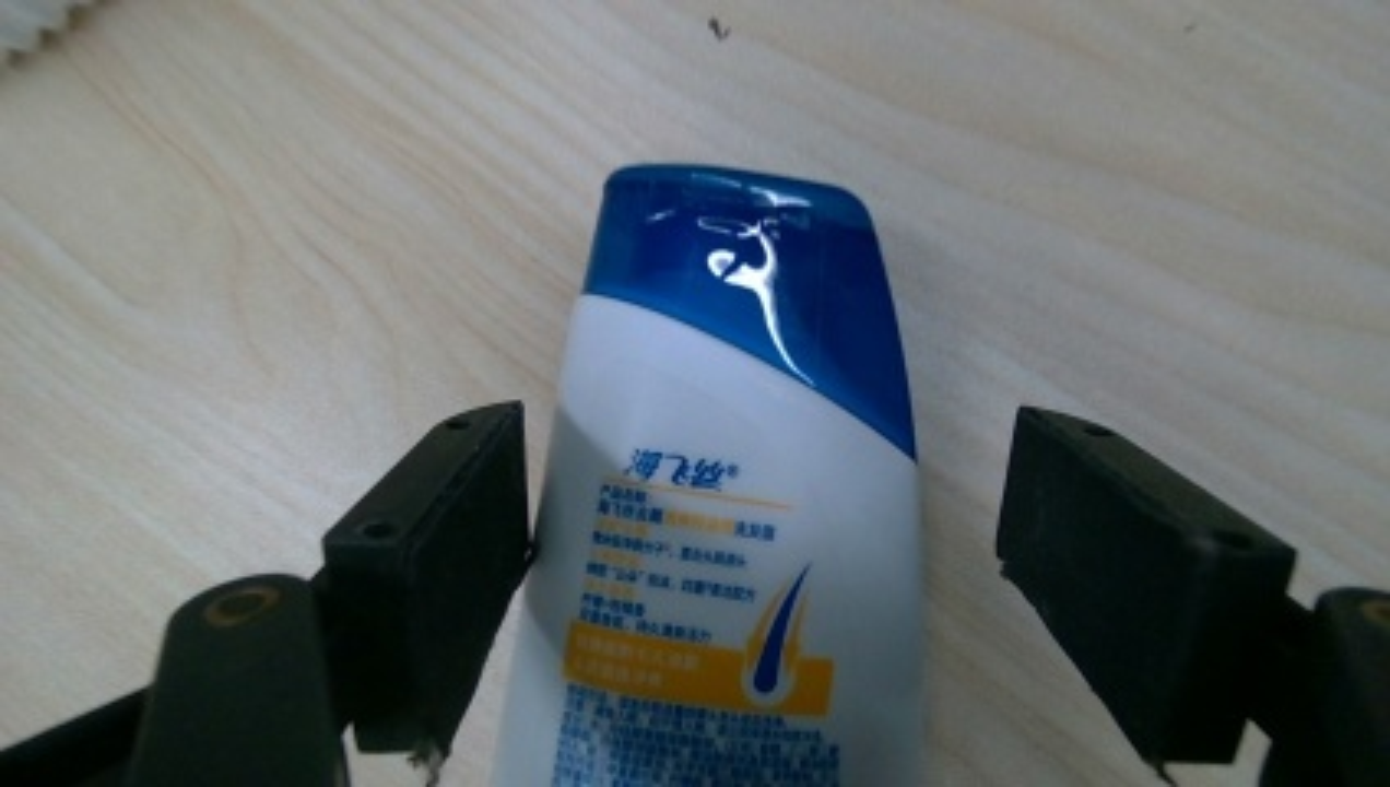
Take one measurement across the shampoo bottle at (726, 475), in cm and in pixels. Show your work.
True span ~ 5.1 cm
Edges: (549, 475), (916, 475)
Span in the image = 916 - 549 = 367 px
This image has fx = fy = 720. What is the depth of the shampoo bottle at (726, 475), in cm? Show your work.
Depth = focal length * true span / span in the image = 720 * 5.1 / 367 = 10.0 cm
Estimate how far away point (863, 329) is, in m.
0.097
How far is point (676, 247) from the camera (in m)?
0.097
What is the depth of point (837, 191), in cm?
9.8
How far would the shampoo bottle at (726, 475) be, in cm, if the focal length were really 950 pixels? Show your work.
Depth = focal length * true span / span in the image = 950 * 5.1 / 367 = 13.2 cm
